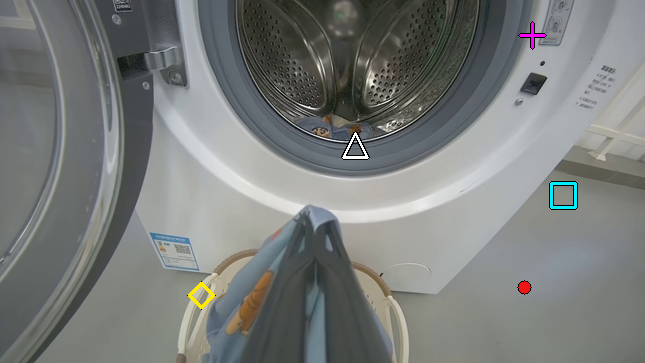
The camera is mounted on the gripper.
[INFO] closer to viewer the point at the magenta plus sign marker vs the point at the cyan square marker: The point at the magenta plus sign marker
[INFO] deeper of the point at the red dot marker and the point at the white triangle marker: The point at the red dot marker
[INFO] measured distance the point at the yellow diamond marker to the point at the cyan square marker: 1.369 m
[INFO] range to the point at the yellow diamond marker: 0.339 m
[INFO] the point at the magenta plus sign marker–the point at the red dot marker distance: 0.648 m
